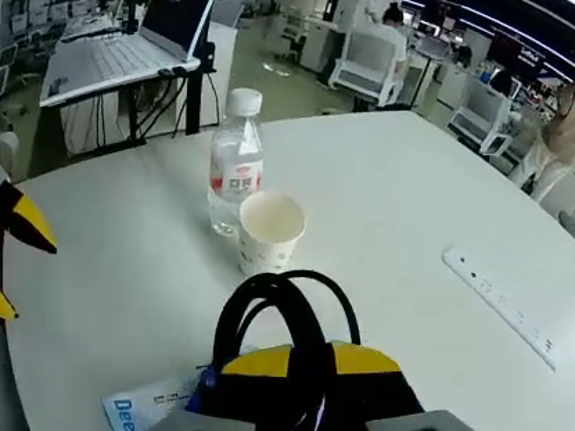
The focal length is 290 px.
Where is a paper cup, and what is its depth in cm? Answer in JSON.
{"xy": [272, 218], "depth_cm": 30.1}
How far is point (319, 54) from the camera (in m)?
3.696
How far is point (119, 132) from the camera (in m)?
1.529
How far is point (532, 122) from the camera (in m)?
1.933
